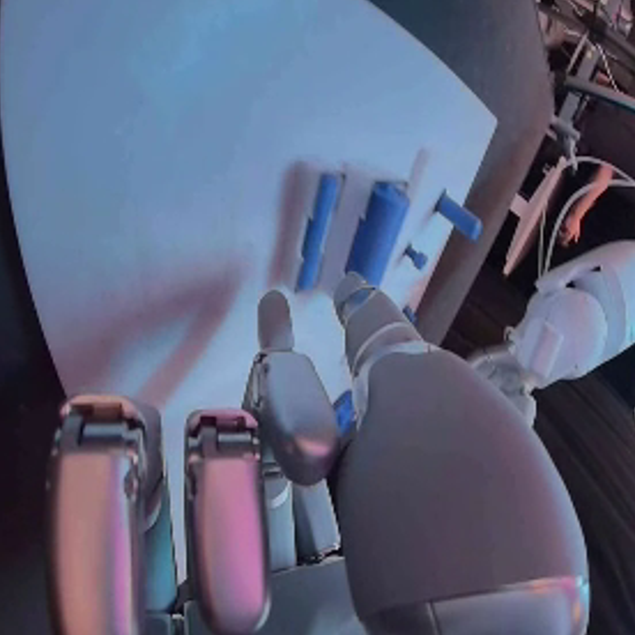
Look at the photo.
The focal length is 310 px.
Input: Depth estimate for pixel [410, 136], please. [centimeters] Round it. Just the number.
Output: 19
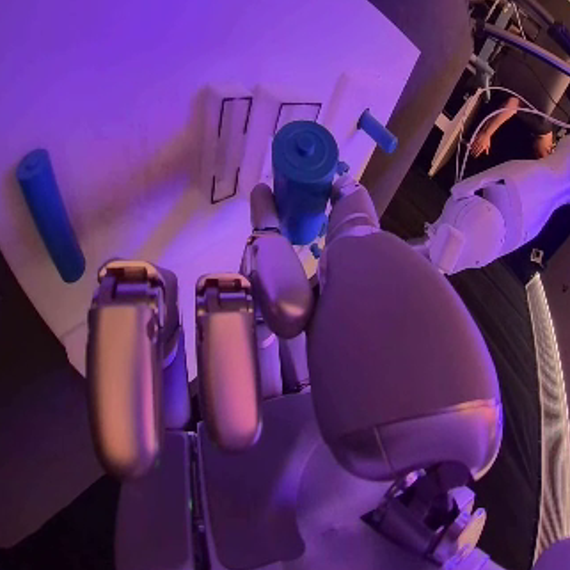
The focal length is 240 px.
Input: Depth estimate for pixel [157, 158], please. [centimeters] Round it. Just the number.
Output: 11
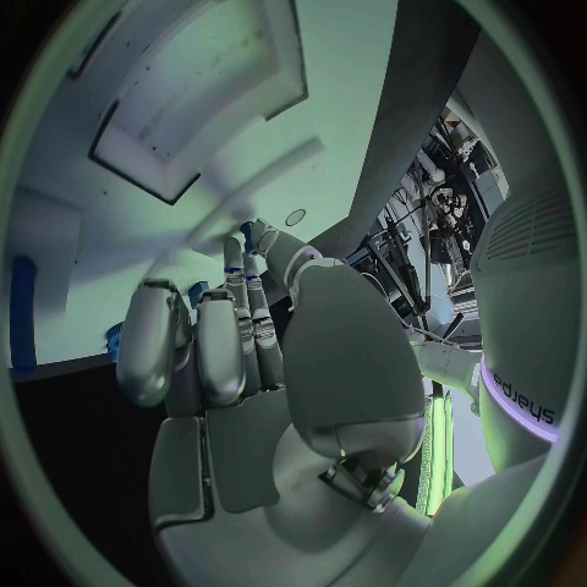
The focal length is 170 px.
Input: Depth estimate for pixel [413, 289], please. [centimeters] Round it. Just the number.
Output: 58
